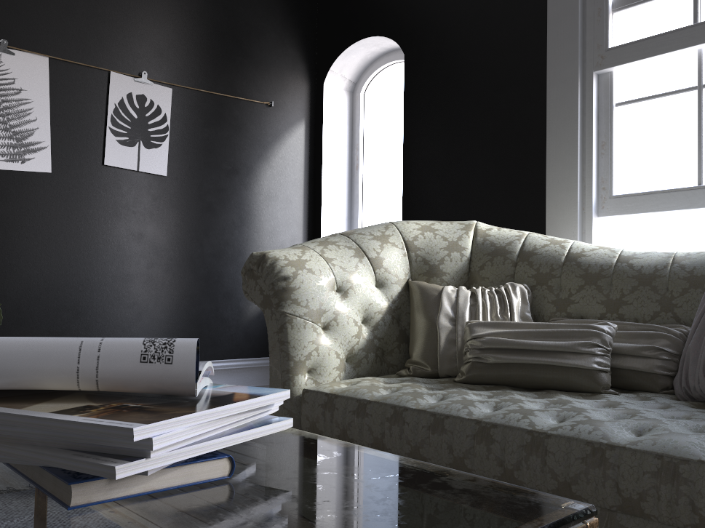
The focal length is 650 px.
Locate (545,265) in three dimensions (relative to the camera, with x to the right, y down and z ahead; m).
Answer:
(0.81, 0.01, 2.72)

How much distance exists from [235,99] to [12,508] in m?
4.22

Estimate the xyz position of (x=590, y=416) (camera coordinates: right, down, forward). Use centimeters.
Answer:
(63, 40, 170)

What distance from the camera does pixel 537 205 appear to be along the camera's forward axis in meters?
3.55

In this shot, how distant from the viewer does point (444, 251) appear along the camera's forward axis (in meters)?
2.88

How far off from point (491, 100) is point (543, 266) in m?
1.45

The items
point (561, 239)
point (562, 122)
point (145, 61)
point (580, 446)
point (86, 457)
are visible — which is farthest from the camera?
point (145, 61)

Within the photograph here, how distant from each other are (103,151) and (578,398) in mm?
3045

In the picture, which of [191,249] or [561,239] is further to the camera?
[191,249]

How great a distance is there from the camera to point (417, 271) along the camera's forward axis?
287 cm

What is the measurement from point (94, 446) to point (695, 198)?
2968mm

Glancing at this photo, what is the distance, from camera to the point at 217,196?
438cm

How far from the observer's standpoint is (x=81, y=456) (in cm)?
54

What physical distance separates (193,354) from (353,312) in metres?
2.01

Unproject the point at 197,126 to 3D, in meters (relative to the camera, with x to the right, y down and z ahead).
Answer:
(-1.03, -0.91, 4.29)

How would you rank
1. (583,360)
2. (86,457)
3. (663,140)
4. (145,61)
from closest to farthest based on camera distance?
(86,457)
(583,360)
(663,140)
(145,61)

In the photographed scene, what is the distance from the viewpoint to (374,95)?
5020 millimetres

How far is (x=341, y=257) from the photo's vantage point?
2.71 m

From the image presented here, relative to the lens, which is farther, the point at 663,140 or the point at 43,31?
the point at 43,31

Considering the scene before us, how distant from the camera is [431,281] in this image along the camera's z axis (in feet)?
9.37

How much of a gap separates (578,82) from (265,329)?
2.61 meters

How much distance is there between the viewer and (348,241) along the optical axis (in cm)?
281

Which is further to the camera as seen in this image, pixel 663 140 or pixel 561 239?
pixel 663 140
